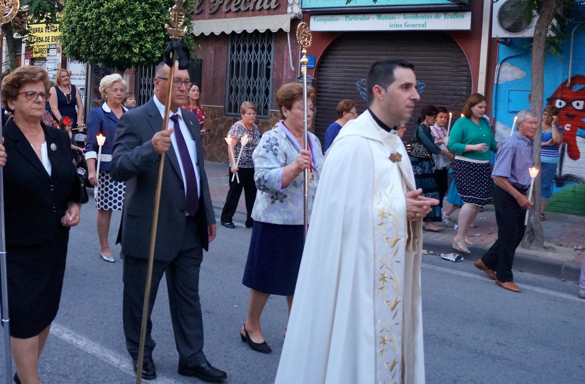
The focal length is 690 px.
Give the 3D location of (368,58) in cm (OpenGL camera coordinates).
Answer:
(150, 265, -1379)

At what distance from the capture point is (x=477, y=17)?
12181mm

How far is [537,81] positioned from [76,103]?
22.4ft

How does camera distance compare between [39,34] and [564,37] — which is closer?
[564,37]

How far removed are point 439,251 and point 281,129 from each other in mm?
4643

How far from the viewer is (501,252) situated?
22.7 feet

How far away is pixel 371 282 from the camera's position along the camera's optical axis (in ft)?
9.31

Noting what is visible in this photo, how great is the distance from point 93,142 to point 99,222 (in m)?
0.83

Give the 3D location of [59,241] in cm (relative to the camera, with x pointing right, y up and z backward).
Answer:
(-123, -26, -364)

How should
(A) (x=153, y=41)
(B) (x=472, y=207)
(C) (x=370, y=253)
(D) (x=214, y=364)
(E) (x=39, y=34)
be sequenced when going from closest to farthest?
(C) (x=370, y=253) → (D) (x=214, y=364) → (B) (x=472, y=207) → (A) (x=153, y=41) → (E) (x=39, y=34)

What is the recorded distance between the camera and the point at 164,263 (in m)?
4.08

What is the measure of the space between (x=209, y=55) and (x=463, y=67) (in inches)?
263

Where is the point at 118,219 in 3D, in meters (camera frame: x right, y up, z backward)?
(-2.47, -0.40, -9.79)

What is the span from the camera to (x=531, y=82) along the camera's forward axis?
908 cm

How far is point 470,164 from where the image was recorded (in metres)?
8.51

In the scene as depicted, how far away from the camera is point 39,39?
20776mm

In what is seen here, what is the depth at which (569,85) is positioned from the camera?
36.9 feet

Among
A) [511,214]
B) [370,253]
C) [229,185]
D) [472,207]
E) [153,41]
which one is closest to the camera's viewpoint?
[370,253]

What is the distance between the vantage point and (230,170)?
9.77 metres

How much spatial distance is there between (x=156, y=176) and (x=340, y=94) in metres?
10.7

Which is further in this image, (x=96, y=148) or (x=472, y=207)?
(x=472, y=207)

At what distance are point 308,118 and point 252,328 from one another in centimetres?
154
